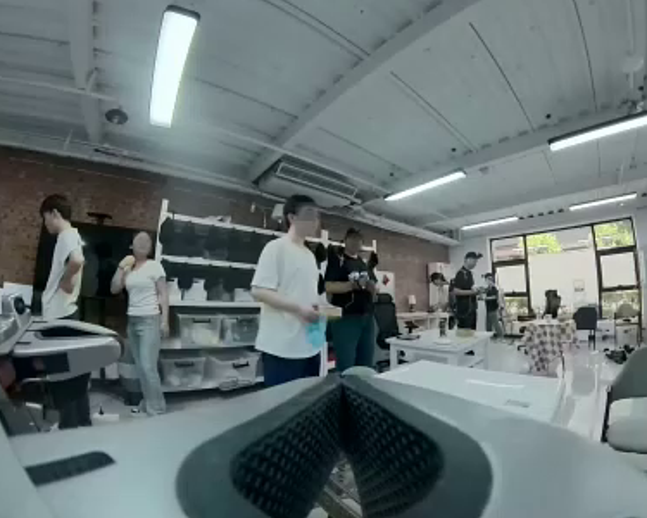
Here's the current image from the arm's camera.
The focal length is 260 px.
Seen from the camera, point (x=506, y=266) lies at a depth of 5.17m.
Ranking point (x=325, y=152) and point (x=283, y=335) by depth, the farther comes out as point (x=325, y=152).
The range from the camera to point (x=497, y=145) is 2.65m.
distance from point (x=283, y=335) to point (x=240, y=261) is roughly 1.86m
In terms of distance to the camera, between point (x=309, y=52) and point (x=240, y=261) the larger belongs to point (x=240, y=261).
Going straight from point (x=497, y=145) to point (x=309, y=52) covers 2.44m.
